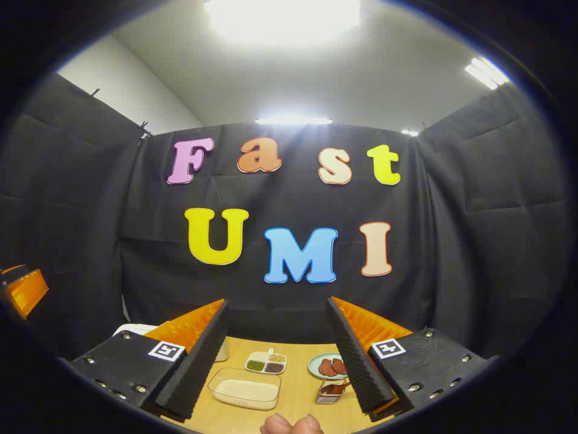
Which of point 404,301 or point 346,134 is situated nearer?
point 404,301

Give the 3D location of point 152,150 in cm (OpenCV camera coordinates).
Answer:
(-85.2, -48.4, 93.4)

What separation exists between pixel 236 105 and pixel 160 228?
2362mm

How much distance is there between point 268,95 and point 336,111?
0.975m

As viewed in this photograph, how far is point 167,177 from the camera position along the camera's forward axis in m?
0.915

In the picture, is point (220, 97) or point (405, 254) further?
point (220, 97)

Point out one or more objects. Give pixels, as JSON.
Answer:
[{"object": "rice tub", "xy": [245, 389]}]

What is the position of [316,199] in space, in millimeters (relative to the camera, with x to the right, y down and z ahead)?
(138, -101, 963)

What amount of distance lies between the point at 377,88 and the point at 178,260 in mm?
2786

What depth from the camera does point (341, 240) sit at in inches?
36.39

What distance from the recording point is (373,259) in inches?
35.26

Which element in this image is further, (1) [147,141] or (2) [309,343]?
(1) [147,141]

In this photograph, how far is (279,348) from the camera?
0.701 metres

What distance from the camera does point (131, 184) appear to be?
2.839 ft

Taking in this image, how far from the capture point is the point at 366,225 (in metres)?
0.936

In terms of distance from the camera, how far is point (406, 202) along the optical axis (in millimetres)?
956

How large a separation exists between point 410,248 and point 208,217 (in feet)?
3.518

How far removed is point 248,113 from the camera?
2462mm
